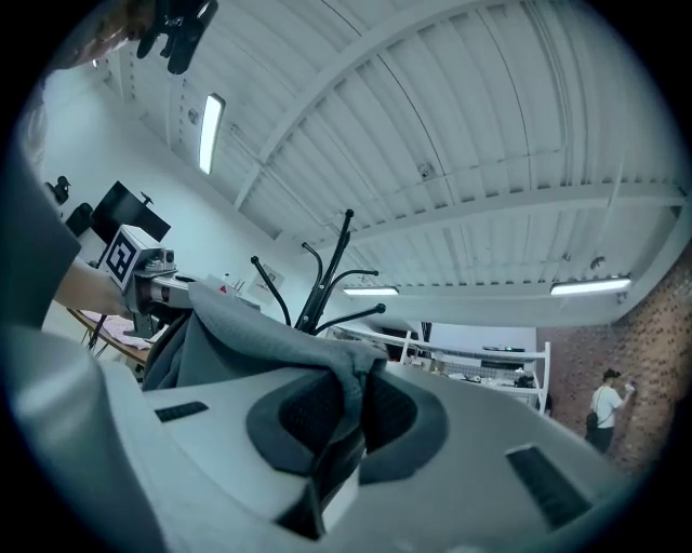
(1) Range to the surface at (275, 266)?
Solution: Looks like 2923 millimetres.
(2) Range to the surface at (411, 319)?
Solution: Looks like 3323 millimetres.
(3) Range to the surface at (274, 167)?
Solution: Looks like 1760 millimetres.
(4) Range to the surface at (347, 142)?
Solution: Looks like 1241 millimetres.
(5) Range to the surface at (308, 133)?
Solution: Looks like 1265 millimetres.
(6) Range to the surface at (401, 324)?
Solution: Looks like 4188 millimetres.
